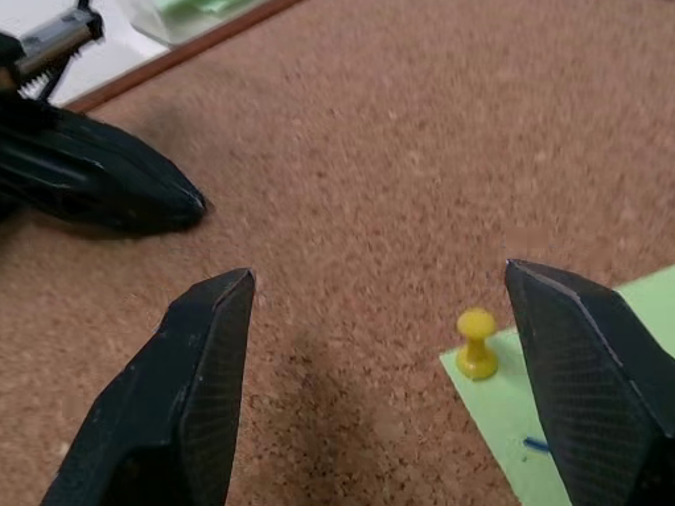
Which one is farther, camera-wise: point (514, 296) or point (311, 320)?
Answer:
Point (311, 320).
Which has the larger depth value, point (444, 192) or point (229, 177)?
Answer:
Point (229, 177).
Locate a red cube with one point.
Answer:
I can't spot any red cube.
